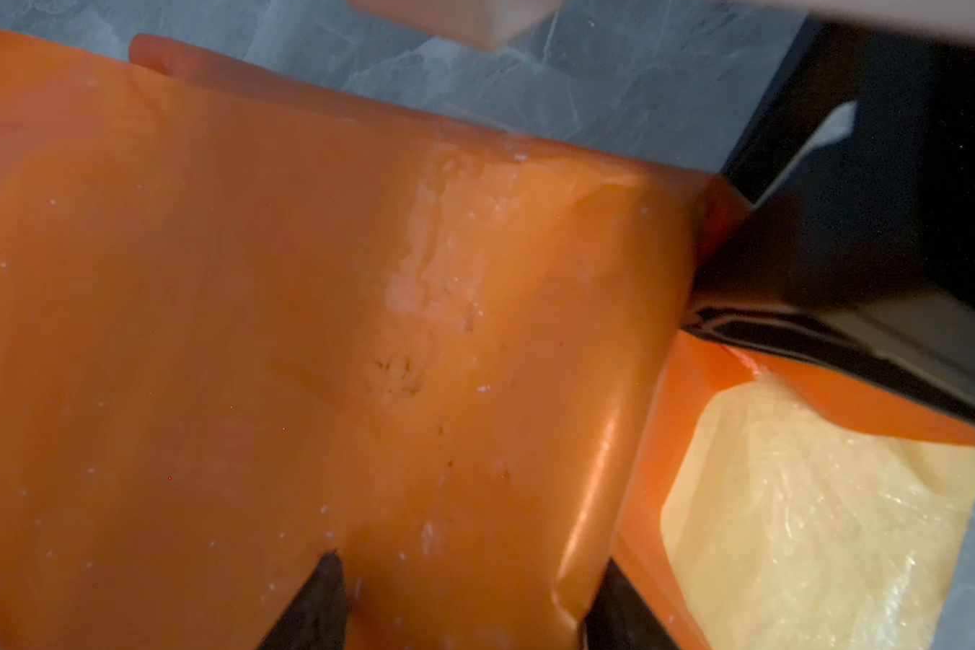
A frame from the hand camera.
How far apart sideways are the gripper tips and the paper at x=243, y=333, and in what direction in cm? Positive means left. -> +5.4
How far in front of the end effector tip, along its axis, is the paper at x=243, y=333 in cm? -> 3.8
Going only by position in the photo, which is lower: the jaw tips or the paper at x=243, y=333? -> the jaw tips
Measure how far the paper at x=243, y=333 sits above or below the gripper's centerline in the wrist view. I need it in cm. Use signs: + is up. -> +3.1
